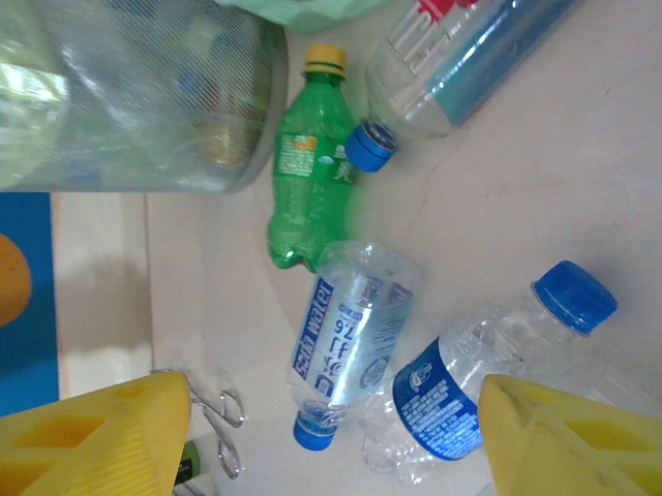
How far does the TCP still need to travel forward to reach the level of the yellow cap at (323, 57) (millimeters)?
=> 242 mm
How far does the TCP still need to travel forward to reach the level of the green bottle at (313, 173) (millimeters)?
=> 202 mm
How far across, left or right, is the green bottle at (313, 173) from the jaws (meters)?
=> 0.014 m to the left
